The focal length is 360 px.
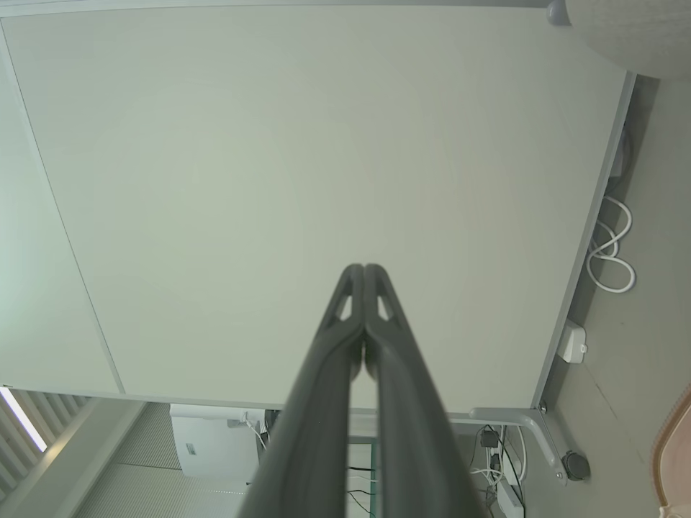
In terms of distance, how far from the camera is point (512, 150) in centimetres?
65.8

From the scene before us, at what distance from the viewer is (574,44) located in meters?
0.57

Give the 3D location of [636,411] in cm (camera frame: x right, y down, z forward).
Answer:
(57.9, 30.4, 65.1)

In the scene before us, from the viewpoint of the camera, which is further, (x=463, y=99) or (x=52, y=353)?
(x=52, y=353)

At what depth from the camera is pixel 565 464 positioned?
81.4 centimetres

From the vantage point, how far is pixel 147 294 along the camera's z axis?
2.931 ft

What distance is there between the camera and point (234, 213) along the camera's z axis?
77.2 centimetres

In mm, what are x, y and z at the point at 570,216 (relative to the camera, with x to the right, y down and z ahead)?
(469, -88, 705)

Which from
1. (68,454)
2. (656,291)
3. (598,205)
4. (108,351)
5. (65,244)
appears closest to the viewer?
(656,291)

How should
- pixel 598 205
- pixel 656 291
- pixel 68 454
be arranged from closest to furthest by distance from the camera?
pixel 656 291, pixel 598 205, pixel 68 454

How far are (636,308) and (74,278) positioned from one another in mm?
1274

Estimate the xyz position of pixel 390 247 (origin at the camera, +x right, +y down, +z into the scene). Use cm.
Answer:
(9.8, -2.5, 77.5)

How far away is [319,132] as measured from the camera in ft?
2.23

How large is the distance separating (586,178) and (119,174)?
0.96 metres

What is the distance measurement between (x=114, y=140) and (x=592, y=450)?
1.26 metres

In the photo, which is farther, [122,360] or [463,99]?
[122,360]

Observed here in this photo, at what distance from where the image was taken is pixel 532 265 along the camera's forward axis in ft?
2.50

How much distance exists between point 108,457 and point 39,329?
2.29 metres

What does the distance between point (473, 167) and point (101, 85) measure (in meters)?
0.73

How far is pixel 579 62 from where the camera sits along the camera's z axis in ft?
1.90

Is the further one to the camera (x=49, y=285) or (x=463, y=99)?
(x=49, y=285)

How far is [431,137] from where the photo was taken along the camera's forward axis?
66.3cm

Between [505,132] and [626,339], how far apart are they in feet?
1.63
